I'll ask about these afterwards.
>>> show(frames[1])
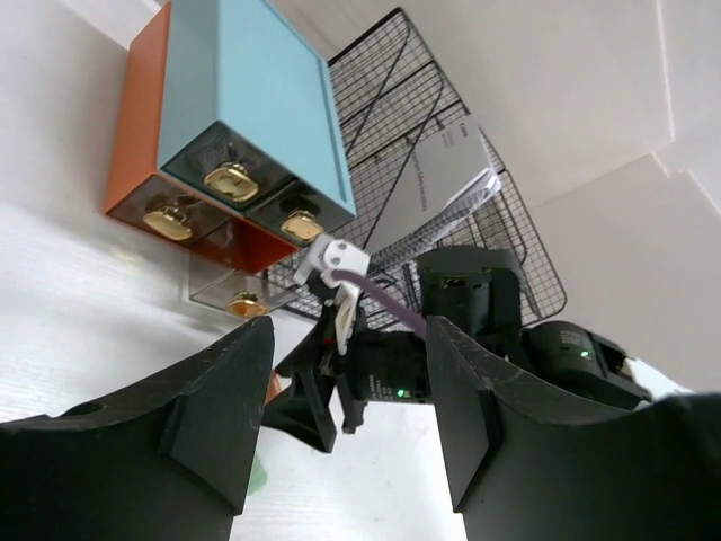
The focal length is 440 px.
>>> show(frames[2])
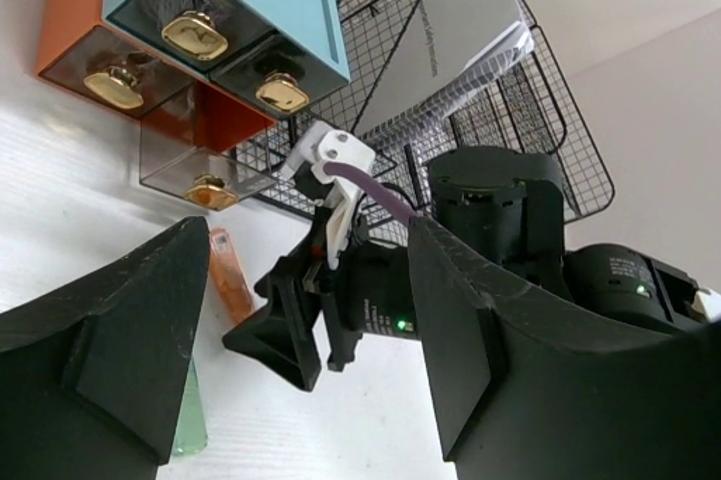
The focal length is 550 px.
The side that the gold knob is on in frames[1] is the left.
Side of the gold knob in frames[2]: left.
